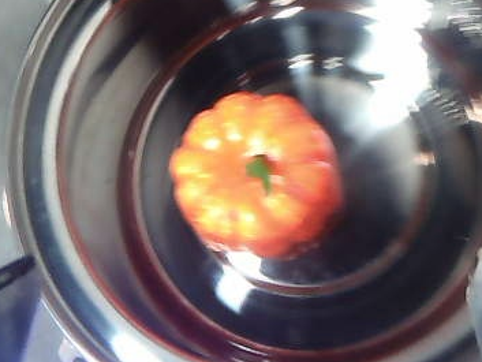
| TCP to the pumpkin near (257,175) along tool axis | 0.138 m. |
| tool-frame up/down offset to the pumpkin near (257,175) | Down by 0.036 m. |
